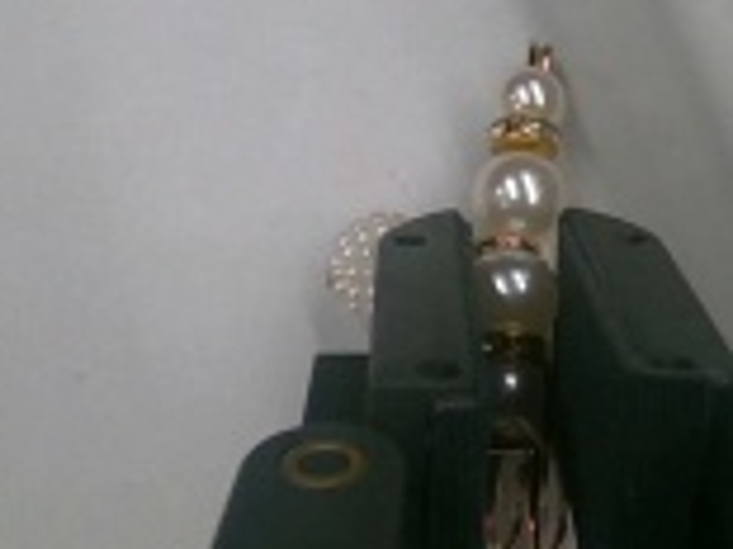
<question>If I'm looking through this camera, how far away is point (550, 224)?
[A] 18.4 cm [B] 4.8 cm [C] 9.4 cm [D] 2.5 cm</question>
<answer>[C] 9.4 cm</answer>
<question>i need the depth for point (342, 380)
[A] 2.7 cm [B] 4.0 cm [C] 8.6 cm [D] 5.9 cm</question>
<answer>[C] 8.6 cm</answer>
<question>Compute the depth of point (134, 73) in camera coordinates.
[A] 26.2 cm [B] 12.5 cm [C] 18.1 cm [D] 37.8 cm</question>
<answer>[B] 12.5 cm</answer>
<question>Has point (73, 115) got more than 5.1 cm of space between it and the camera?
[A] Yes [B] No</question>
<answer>[A] Yes</answer>
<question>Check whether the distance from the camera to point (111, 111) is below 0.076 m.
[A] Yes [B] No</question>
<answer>[B] No</answer>
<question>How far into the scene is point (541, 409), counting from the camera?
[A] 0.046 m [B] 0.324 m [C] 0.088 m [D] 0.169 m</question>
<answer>[C] 0.088 m</answer>
